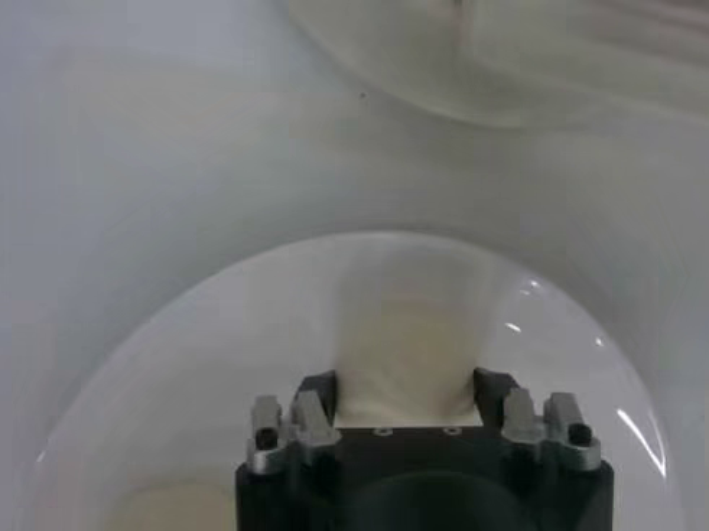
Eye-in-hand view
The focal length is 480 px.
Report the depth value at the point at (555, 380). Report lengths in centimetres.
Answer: 24.0 cm
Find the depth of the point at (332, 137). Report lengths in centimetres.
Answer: 24.6 cm
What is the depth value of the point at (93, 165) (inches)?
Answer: 9.1 in
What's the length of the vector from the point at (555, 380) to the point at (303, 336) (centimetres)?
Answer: 13.1 cm
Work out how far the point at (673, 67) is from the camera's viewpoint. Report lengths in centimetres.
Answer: 27.4 cm
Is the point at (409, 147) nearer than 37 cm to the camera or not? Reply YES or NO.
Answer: YES
